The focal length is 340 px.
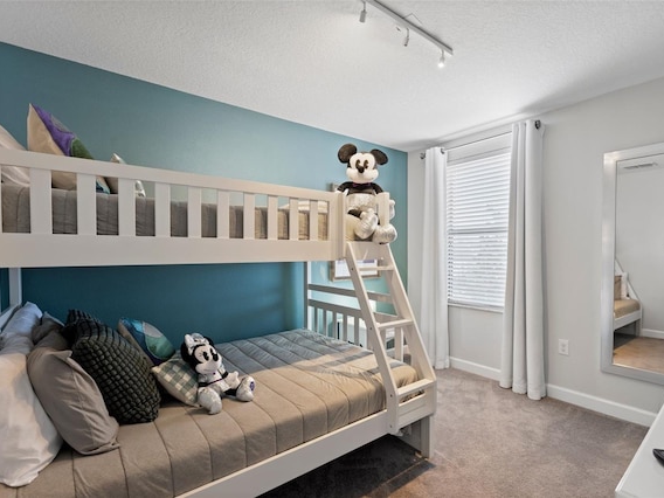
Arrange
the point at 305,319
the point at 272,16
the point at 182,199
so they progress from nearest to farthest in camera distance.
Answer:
the point at 272,16
the point at 182,199
the point at 305,319

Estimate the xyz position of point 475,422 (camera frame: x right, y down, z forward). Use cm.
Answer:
(100, 121, 237)

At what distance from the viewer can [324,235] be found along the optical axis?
6.20 ft

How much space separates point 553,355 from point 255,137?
120 inches

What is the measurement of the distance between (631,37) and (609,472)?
2.34 meters

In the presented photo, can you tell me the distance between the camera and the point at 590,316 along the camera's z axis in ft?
8.40

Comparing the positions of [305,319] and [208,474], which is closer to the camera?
[208,474]

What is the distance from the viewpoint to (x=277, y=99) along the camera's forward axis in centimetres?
258

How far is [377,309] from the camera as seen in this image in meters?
3.71

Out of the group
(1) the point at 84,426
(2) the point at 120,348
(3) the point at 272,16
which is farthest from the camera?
(3) the point at 272,16

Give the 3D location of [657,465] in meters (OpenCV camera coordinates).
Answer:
(0.73, 0.48, 0.75)

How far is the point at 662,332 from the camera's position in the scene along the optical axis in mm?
2243

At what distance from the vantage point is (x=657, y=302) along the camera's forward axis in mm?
2268

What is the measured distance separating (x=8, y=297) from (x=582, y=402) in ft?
12.8

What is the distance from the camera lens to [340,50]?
6.38ft

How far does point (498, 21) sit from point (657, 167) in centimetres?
156

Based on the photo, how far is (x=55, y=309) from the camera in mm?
2056

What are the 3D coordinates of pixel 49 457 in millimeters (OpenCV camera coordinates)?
(-881, 651, 1065)

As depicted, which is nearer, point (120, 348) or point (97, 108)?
point (120, 348)

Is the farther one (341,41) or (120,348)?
(341,41)

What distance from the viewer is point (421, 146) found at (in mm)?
3724

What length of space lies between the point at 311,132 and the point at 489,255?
2.04 metres

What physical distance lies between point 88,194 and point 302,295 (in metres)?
2.01
